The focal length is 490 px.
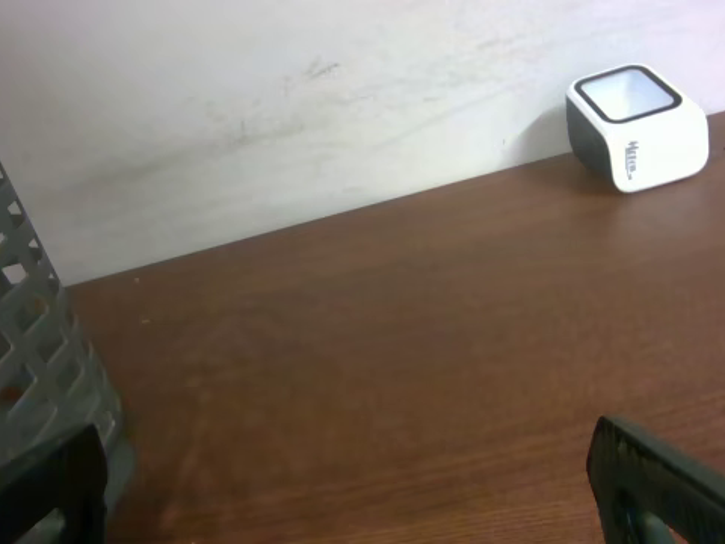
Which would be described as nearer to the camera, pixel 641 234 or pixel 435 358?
pixel 435 358

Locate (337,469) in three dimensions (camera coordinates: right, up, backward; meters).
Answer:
(-0.015, -0.119, -0.295)

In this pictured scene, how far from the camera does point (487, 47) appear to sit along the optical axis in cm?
53.8

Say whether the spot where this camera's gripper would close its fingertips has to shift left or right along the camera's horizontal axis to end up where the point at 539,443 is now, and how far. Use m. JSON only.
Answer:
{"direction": "right", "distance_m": 0.102}

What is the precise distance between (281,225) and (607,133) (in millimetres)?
390

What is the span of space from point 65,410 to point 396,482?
19.4cm

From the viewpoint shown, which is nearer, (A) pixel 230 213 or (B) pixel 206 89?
(B) pixel 206 89

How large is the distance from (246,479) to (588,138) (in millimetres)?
445

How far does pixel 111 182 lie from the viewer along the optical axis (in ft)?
2.030

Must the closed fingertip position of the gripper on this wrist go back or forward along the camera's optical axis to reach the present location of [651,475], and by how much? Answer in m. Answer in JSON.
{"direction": "back", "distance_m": 0.018}

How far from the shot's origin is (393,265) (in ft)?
1.582

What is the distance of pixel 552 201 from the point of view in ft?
1.639

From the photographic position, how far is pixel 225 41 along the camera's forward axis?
0.538 metres

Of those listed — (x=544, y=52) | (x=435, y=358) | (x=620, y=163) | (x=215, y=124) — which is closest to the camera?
(x=435, y=358)

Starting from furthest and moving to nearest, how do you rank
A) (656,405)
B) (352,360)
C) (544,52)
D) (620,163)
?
1. (544,52)
2. (620,163)
3. (352,360)
4. (656,405)

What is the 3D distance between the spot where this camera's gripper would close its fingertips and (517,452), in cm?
20.9

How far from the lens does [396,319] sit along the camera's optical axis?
406mm

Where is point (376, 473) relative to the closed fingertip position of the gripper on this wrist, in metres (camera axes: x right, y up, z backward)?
(0.012, -0.084, -0.190)

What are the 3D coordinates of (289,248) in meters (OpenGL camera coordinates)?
(-0.087, 0.028, -0.579)

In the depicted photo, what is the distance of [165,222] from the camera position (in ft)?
2.121

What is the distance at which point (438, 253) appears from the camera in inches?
18.81

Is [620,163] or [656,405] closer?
[656,405]

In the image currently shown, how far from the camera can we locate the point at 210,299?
52.7 centimetres

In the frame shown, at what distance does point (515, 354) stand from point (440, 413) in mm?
69

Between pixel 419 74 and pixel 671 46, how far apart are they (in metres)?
0.274

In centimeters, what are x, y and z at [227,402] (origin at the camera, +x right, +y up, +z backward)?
(-10.4, -10.1, -37.5)

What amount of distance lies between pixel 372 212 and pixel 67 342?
38.2 centimetres
